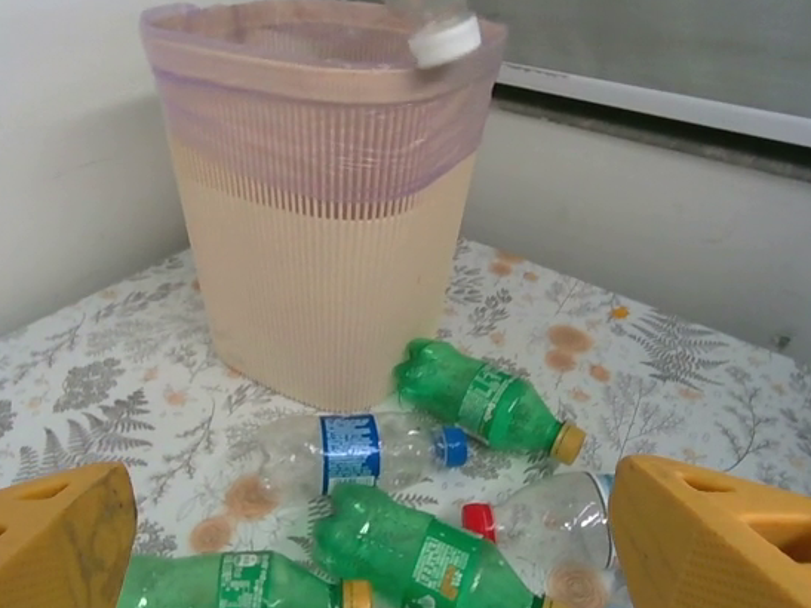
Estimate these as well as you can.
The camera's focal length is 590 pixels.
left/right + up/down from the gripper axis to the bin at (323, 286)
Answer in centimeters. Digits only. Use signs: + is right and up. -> -3.2, -12.7
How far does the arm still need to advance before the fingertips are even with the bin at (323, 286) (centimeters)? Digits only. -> 32.2
